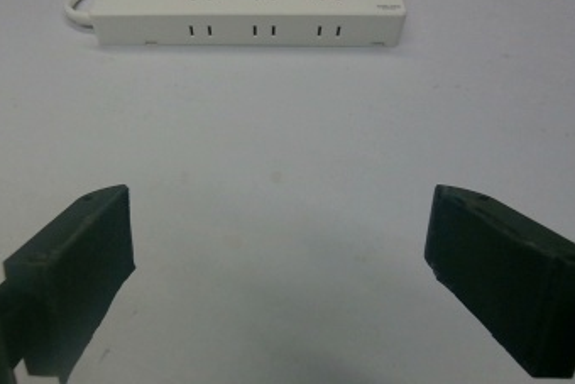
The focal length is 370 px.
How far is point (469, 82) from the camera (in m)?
0.233
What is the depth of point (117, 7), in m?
0.254
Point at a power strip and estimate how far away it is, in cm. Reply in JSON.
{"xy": [151, 10], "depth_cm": 25.0}
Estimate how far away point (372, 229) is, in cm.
17.4
